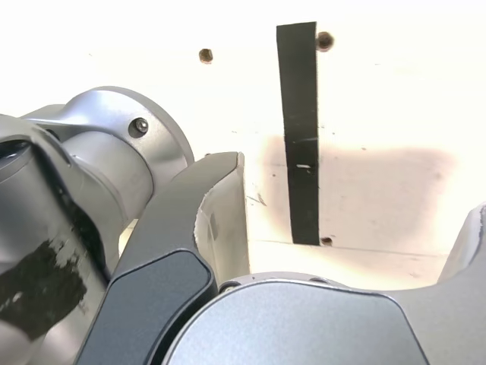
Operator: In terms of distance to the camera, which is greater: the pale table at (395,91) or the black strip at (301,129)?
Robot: The black strip
